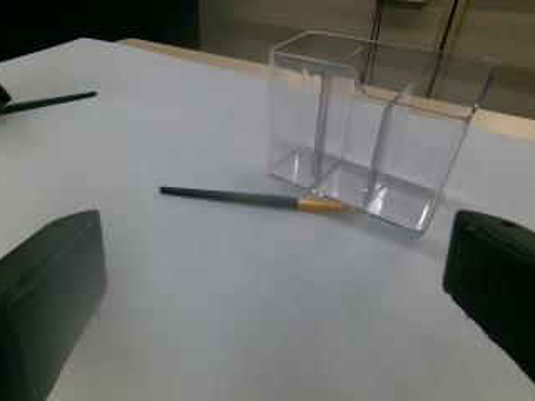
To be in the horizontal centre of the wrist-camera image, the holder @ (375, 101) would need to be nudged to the left.
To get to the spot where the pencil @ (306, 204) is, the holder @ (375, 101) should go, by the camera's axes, 30 millimetres to the left, 61 millimetres down and 53 millimetres forward.
